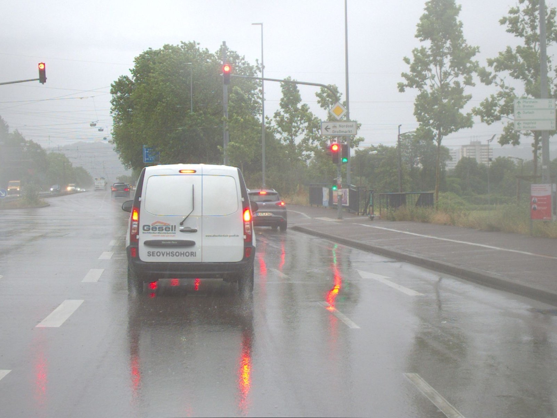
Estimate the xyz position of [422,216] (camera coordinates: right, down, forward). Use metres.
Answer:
(5.11, 0.26, 42.41)

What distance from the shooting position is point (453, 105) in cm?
4311

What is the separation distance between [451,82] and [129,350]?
30977 mm

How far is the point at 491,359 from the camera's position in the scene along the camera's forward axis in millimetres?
10347

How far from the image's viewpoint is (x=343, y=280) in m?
50.9

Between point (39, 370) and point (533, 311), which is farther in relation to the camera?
point (533, 311)

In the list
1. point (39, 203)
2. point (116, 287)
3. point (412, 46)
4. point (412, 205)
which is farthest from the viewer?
point (39, 203)

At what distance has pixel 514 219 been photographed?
1235 inches

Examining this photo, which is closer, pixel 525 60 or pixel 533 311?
pixel 533 311

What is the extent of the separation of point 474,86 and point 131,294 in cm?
3182

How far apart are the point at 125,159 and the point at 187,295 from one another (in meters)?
1.94

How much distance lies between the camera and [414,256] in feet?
79.6

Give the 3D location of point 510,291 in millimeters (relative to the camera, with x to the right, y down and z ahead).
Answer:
(3307, 1171, 17054)

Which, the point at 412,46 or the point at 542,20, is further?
the point at 412,46

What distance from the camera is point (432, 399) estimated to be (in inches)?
339

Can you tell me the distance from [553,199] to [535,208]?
297 centimetres

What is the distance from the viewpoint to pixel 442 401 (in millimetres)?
8406

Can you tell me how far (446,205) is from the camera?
44.3 meters

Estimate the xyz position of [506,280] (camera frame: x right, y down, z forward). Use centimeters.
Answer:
(340, 106, 1785)

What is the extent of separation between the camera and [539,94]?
31.9 meters

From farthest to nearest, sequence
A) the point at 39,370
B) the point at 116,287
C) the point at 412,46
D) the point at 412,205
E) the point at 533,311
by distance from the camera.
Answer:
the point at 412,46 > the point at 412,205 > the point at 116,287 > the point at 533,311 > the point at 39,370

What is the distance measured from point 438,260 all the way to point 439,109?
74.7ft

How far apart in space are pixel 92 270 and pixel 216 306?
180 centimetres
